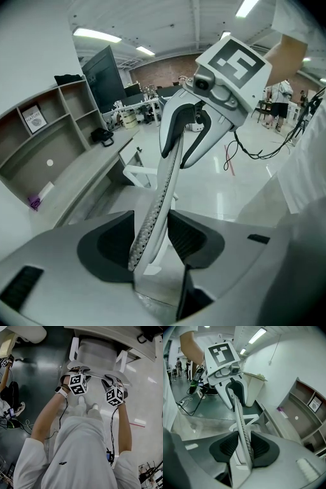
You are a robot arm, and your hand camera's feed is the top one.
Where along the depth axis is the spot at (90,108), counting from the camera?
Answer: Somewhere near 67.7 cm.
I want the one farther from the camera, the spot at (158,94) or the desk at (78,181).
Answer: The spot at (158,94) sits farther back.
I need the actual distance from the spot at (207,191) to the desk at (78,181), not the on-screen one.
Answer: Estimated: 116.4 cm.
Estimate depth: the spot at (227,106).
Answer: 10.5 cm or so.
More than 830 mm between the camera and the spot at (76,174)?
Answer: No
